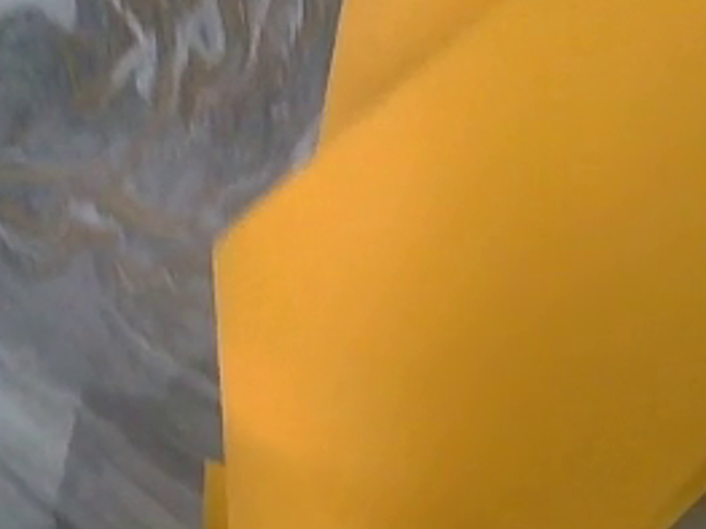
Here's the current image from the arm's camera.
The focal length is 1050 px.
Work out how far pixel (390, 28) is from the camera's viewpoint. Give it in inches. Tell me briefly.

Roughly 4.7 inches from the viewpoint.

From where this photo was taken, how far away is pixel (484, 237), in inches? Tell me briefly.

The depth is 4.5 inches.

What is the depth value of pixel (406, 167), in inches? Tell me briefly.

4.7 inches or so.

